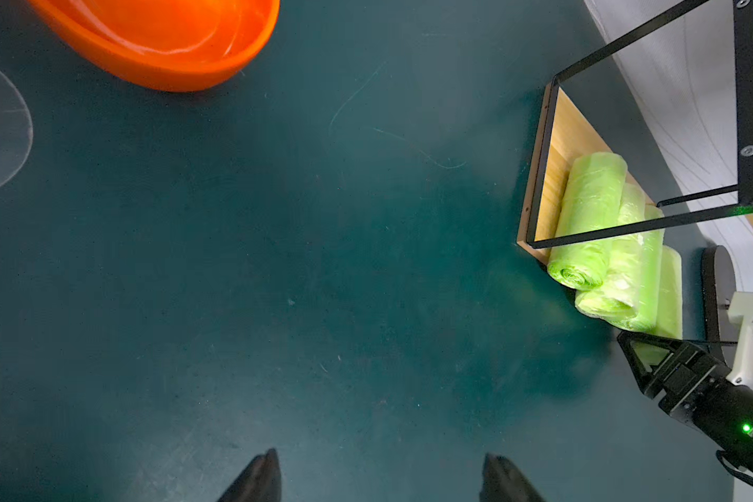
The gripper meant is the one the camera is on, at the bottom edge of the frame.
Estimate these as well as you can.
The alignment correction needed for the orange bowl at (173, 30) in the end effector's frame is 11.3 cm left and 11.3 cm up.
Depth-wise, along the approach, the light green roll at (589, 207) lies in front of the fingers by 27.5 cm.
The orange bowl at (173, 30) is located 22.9 cm from the end effector's fingertips.
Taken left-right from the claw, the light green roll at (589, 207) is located 20.2 cm right.
